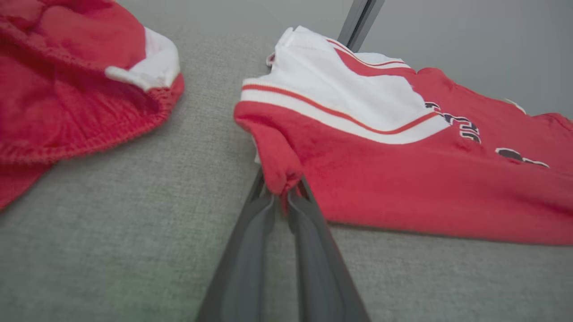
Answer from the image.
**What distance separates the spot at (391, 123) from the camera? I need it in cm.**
About 15.4 centimetres.

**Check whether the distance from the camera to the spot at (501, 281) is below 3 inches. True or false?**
False.

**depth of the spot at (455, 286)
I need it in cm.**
About 10.5 centimetres.

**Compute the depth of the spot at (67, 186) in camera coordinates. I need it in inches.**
About 3.7 inches.

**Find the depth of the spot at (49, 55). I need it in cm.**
About 9.3 centimetres.

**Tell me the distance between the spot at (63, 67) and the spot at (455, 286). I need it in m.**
About 0.219 metres.

